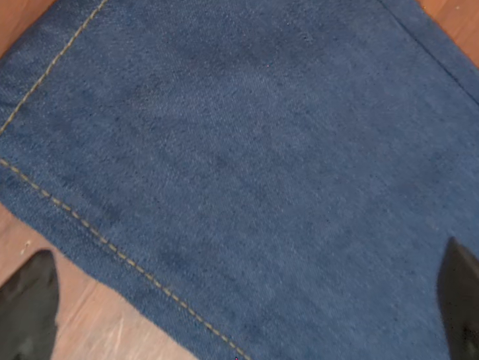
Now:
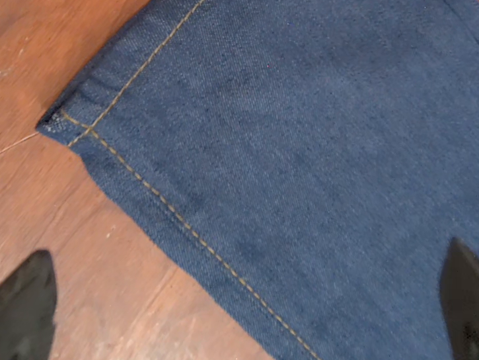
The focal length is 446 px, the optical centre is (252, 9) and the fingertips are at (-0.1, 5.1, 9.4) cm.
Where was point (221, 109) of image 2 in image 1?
[132, 117]
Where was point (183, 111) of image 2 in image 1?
[91, 122]
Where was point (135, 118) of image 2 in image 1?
[36, 134]
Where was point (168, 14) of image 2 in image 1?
[65, 22]
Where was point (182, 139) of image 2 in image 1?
[92, 151]
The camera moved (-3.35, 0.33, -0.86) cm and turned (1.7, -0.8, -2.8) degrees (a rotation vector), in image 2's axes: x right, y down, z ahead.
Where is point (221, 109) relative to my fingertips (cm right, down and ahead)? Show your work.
In image 1: (132, 117)
Lens distortion: small
With the camera's turn undone = (132, 117) rotated by (-1.7, 0.8, 2.8) degrees = (132, 125)
Disparity in x = 132 - 221 = -89 px
Pixels from centre = 132 - 252 = -120 px
Depth = (focal length * move right - pixels from centre * move ahead) / disparity = (446 * (-3.35) - (-120) * (-0.86)) / (-89) = (-1494.1 - 103.2) / (-89) = -1597.3 / (-89) = 17.9 cm
Right of the camera ~ -1.2 cm
Down from the camera ~ 3.7 cm
Offset = (right, down, depth) - fingertips = (-1.2, 3.7, 17.9) - (-0.1, 5.1, 9.4) = (-1.1, -1.4, 8.5) cm
Between the fingers? no
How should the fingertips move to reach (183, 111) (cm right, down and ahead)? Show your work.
In image 1: (91, 122)
Lens distortion: small
With the camera's turn undone = (91, 122) rotated by (-1.7, 0.8, 2.8) degrees = (91, 128)
Disparity in x = 91 - 183 = -92 px
Pixels from centre = 91 - 252 = -161 px
Depth = (focal length * move right - pixels from centre * move ahead) / disparity = (446 * (-3.35) - (-161) * (-0.86)) / (-92) = (-1494.1 - 138.46) / (-92) = -1632.56 / (-92) = 17.7 cm
Right of the camera ~ -2.7 cm
Down from the camera ~ 3.8 cm
Offset = (right, down, depth) - fingertips = (-2.7, 3.8, 17.7) - (-0.1, 5.1, 9.4) = (-2.6, -1.3, 8.3) cm
Between the fingers? no
